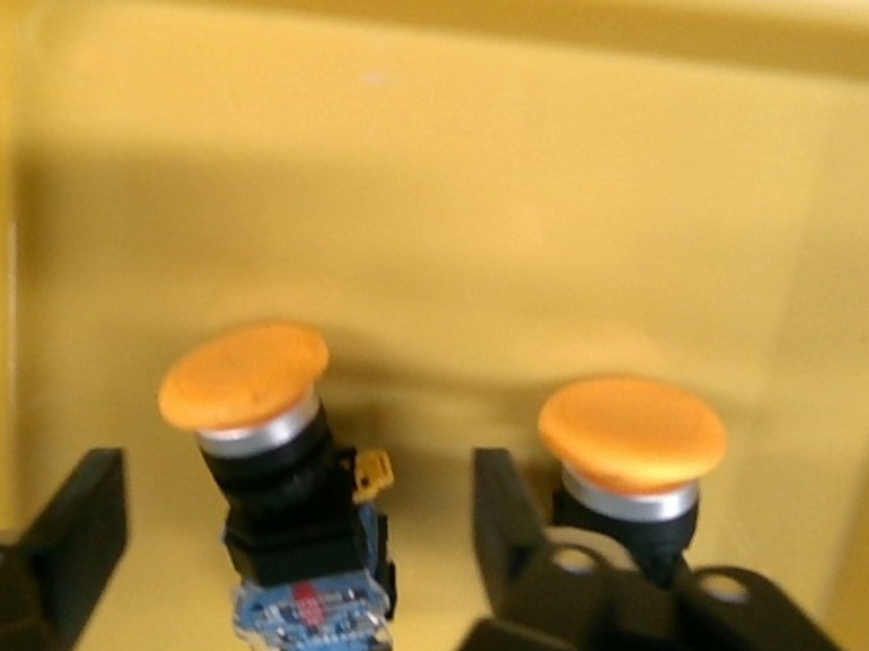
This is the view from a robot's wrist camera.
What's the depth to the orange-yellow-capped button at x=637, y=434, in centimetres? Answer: It's 16.0cm away.
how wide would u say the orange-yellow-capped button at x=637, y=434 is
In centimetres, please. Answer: Around 3.8cm across.
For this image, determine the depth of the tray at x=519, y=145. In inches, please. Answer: Estimated at 6.9in.
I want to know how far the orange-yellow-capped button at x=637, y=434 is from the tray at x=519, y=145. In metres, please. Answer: 0.068m
